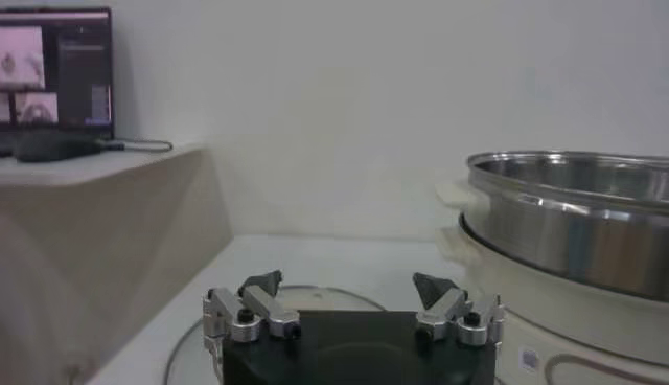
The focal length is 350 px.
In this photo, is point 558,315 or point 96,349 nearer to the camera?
point 558,315

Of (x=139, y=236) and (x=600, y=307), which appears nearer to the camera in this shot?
(x=600, y=307)

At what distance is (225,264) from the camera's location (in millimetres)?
634

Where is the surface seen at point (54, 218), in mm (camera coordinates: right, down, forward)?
(-671, 57, 812)

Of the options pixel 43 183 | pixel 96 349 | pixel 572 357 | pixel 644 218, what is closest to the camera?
pixel 644 218

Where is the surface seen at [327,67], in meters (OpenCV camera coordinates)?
(-0.016, -0.243, 0.662)

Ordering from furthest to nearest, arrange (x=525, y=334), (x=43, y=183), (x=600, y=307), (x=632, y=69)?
(x=632, y=69)
(x=43, y=183)
(x=525, y=334)
(x=600, y=307)

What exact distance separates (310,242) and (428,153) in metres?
0.298

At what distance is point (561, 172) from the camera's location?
490 millimetres

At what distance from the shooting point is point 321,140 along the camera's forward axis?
69.8 centimetres

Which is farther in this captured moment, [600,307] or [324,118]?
[324,118]

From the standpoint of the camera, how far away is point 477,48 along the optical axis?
625mm

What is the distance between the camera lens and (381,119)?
0.674 m

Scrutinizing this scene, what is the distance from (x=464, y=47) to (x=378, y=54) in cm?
15.6

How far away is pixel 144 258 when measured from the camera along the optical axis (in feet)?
2.672

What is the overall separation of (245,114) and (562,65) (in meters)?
0.604

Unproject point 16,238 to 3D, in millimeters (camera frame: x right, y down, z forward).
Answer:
(-789, 108, 839)

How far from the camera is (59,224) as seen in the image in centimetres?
81.5

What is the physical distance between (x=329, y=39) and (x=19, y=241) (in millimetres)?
893

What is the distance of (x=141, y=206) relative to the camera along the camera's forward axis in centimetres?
77.2

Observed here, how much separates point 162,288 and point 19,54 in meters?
0.567

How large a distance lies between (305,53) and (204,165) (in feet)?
1.037

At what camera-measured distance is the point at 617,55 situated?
23.41 inches
